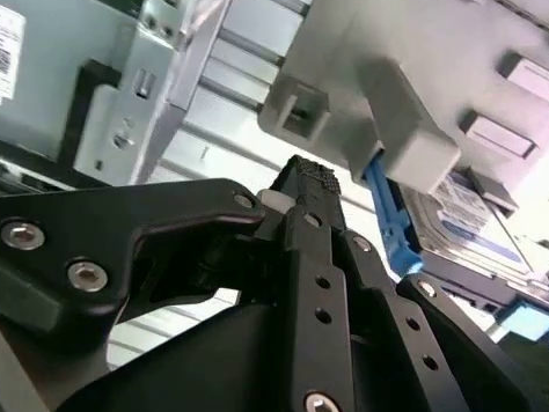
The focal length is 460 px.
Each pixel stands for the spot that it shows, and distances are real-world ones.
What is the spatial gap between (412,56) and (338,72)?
0.053 m

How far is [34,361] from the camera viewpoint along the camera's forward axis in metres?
0.066

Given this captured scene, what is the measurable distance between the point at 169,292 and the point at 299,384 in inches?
1.87

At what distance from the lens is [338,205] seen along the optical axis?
0.476 feet

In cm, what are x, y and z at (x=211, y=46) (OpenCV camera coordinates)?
(-4.5, -11.5, 33.2)

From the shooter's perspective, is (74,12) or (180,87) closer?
(74,12)

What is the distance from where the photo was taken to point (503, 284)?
244 mm

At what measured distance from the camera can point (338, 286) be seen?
0.094m

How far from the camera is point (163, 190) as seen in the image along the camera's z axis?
0.101m

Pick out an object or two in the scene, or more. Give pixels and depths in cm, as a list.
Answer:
- disk (470, 220): 29.1 cm

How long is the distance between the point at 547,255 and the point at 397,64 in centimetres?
24.1

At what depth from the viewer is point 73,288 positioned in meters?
0.067

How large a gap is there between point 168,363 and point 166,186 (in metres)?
0.044

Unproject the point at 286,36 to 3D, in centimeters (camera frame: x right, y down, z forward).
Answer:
(0.9, -12.2, 33.1)

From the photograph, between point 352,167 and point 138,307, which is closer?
point 138,307

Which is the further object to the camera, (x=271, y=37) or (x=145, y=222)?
(x=271, y=37)

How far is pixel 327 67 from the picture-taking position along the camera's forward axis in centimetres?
33.5

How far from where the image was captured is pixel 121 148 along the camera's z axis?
0.194 m
